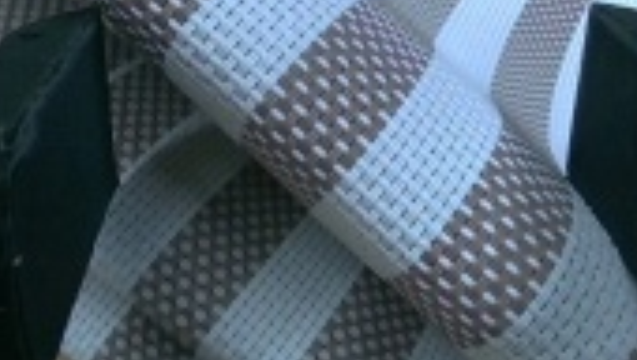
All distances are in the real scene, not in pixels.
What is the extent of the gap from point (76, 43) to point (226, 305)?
0.038 meters

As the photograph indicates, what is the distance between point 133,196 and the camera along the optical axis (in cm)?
10.7

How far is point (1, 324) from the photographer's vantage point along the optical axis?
77 mm

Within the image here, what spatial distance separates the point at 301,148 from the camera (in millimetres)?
91

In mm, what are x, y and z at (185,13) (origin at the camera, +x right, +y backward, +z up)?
(-15, -92, 19)

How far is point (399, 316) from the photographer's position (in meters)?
0.106

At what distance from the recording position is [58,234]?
84 millimetres

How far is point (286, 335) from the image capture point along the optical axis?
0.341 ft

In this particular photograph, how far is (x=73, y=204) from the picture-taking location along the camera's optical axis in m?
0.088

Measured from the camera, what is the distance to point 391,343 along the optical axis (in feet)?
0.344

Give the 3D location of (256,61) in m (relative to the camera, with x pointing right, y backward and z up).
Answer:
(-0.007, -0.091, 0.013)

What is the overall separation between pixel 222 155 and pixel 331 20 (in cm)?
2.7

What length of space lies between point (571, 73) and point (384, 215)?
8.7 centimetres

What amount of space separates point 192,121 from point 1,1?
0.034 m

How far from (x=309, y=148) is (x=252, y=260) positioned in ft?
0.072

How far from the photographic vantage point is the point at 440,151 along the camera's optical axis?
0.092 meters

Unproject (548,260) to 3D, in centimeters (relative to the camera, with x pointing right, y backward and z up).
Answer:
(2.5, -9.0, -0.9)
